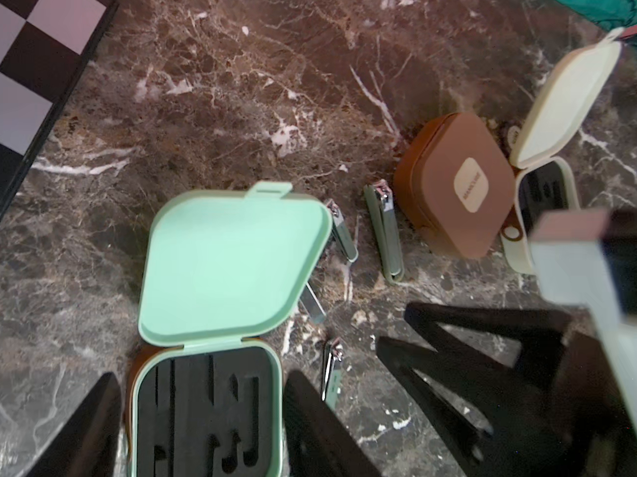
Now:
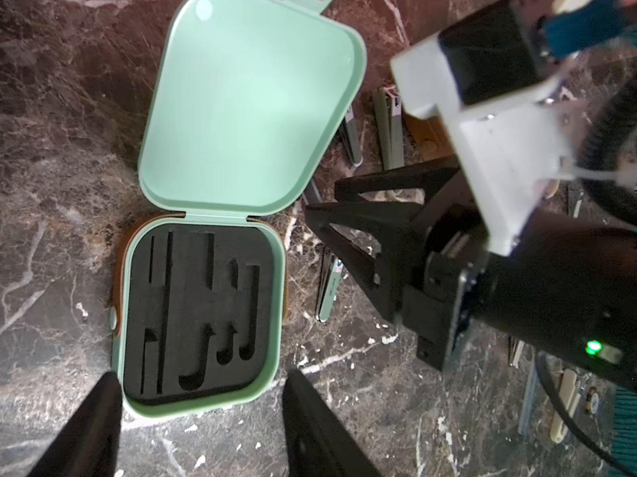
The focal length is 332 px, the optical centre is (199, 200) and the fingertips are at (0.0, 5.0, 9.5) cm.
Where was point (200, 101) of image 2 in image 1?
[184, 267]
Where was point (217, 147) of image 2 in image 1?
[205, 293]
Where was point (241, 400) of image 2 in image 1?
out of view
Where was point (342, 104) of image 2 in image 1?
[315, 249]
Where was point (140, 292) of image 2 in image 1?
[148, 417]
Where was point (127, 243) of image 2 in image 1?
[134, 379]
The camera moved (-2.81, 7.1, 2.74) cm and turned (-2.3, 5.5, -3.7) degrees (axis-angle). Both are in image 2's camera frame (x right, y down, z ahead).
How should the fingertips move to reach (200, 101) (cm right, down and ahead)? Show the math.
Same point in image 1: (184, 267)
Lens distortion: small
Corrected for the turn = (184, 267) rotated by (2.3, -5.5, 3.7) degrees = (148, 252)
Parallax in y = 252 − 101 = 151 px
Pixels from centre = 252 − 200 = 52 px
Depth = (focal length × move down − pixels from centre × move ahead) ÷ parallax = (332 × 7.1 − 52 × 2.74) ÷ 151 = (2357.2 − 142.48) ÷ 151 = 2214.72 ÷ 151 = 14.7 cm
Right of the camera ≈ 0.0 cm
Down from the camera ≈ -4.1 cm
Offset = (right, down, depth) − fingertips = (0.0, -4.1, 14.7) − (0.0, 5.0, 9.5) = (0.0, -9.1, 5.2) cm
Between the fingers? no
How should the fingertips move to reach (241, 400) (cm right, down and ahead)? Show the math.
Same point in image 1: out of view, so can't triangulate
Depth by eye ≈ 21.0 cm
Right of the camera ≈ 2.7 cm
Down from the camera ≈ 11.9 cm
Offset = (right, down, depth) − fingertips = (2.7, 11.9, 21.0) − (0.0, 5.0, 9.5) = (2.7, 6.9, 11.5) cm
Between the fingers? no
